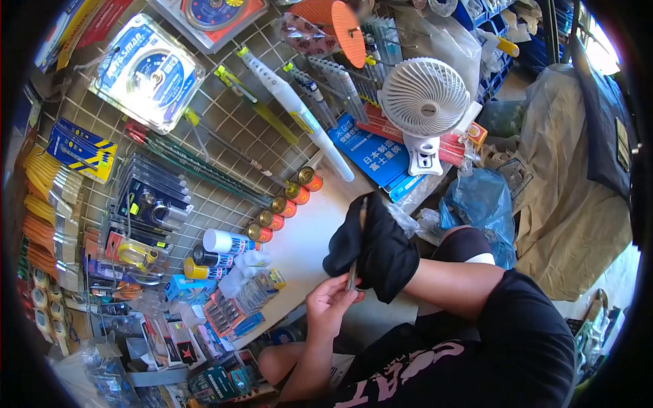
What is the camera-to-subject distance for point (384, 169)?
52.3cm

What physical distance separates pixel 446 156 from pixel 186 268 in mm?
790

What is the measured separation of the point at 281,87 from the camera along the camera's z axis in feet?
0.719

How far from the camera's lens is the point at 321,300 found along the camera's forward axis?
13.72 inches

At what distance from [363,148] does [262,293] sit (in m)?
0.517

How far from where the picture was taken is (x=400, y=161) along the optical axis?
52.2 centimetres

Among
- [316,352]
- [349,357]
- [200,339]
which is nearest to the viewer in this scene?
[316,352]

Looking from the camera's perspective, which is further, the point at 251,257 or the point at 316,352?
the point at 251,257

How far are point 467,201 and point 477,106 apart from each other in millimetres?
321

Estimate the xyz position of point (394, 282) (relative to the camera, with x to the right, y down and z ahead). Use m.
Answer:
(0.106, 0.132, 0.301)

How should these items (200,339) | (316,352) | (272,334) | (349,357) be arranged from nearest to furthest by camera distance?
(316,352), (349,357), (200,339), (272,334)

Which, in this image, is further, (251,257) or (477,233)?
(251,257)

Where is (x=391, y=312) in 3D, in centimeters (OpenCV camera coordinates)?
(28.1, 49.5, 79.1)

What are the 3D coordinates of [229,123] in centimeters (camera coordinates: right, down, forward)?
(-21.3, -16.5, 40.3)

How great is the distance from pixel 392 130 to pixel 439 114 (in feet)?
0.691

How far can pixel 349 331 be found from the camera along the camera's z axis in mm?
795

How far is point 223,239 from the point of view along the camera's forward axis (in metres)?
0.508

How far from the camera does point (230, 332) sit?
0.590 m

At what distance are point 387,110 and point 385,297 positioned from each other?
366 mm

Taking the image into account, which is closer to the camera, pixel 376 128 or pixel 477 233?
pixel 477 233

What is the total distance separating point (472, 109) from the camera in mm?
516

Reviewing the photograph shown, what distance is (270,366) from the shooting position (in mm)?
378

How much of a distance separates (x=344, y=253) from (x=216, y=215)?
42.2cm
